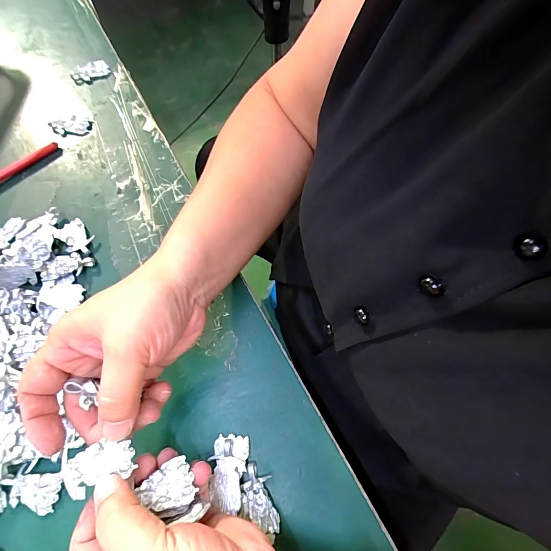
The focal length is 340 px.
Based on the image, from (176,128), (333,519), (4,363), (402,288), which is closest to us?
(402,288)

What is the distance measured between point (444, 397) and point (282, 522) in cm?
14.4

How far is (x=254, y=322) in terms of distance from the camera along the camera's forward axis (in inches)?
11.19

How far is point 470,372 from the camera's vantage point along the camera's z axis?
154mm

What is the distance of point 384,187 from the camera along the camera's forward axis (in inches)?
7.01

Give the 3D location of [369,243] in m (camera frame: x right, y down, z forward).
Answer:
(0.050, -0.017, 0.184)

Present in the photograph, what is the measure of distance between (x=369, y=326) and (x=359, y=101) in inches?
5.00

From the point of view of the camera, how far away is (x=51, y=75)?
1.308 ft

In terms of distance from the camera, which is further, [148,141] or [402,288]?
[148,141]

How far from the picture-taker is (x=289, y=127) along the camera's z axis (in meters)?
0.289

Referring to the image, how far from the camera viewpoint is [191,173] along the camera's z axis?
4.340ft

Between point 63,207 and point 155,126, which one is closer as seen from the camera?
point 63,207

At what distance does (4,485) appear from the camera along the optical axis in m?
0.238

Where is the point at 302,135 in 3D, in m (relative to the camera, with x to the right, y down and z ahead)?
(0.024, -0.123, 0.298)

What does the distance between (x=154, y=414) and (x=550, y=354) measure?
0.662ft

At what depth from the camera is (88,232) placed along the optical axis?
319mm

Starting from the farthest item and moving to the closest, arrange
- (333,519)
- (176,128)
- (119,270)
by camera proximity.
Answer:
(176,128) > (119,270) > (333,519)

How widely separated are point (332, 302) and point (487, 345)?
8.6 centimetres

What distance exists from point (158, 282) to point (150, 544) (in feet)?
0.417

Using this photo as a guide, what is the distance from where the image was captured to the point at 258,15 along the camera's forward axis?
1.641 metres

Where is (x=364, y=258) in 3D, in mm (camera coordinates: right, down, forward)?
(49, -9, 185)

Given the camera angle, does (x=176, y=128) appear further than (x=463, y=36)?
Yes

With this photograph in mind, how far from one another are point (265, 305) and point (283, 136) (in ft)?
1.123
